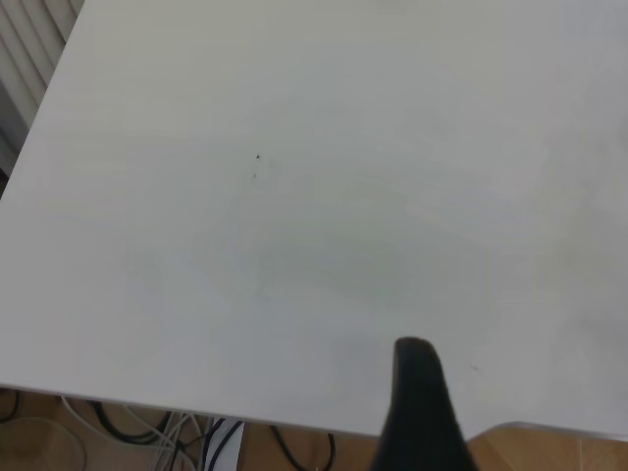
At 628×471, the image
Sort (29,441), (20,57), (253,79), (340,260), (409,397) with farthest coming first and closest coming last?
1. (29,441)
2. (20,57)
3. (253,79)
4. (340,260)
5. (409,397)

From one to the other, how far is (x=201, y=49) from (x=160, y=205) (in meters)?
0.182

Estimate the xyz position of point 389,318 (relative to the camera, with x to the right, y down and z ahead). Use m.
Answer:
(0.056, 0.062, 0.488)

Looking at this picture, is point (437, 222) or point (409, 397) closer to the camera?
point (409, 397)

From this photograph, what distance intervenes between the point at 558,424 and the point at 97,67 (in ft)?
1.728

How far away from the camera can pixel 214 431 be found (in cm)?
125.4

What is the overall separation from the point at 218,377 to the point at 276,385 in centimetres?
4.5

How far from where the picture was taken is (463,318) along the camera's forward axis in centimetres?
48.8

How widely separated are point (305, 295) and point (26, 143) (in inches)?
11.82

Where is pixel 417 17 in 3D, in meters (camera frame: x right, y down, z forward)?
(0.101, -0.236, 0.633)

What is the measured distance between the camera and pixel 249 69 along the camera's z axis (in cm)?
60.2

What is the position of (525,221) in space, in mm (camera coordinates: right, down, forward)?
(179, -19, 527)

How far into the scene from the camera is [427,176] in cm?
54.8

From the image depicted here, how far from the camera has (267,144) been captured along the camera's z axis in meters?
0.562

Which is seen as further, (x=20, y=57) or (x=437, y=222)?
(x=20, y=57)

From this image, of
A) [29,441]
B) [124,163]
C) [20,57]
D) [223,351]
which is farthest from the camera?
[29,441]

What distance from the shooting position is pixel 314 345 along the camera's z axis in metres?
0.478

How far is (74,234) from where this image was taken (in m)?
0.520

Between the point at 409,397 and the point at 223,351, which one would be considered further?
the point at 223,351

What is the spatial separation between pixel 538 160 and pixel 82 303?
16.43 inches

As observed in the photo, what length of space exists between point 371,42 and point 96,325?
0.380 m

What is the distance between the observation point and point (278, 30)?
0.624 m

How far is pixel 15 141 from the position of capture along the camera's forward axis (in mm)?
1269
